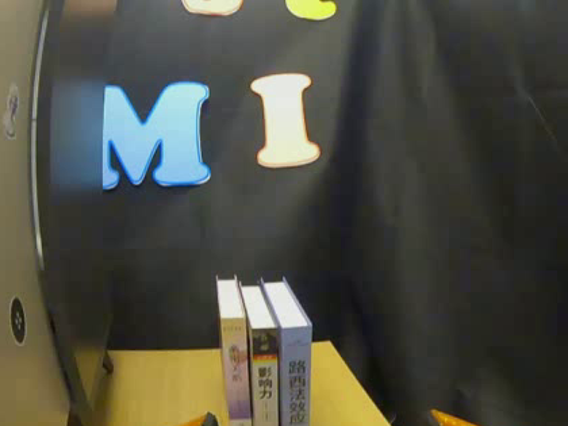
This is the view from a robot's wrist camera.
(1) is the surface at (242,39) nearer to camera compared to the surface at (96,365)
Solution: no
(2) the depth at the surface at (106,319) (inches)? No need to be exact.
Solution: 25
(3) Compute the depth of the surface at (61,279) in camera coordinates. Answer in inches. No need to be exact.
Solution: 16
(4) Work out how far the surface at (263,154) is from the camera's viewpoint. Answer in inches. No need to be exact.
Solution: 41
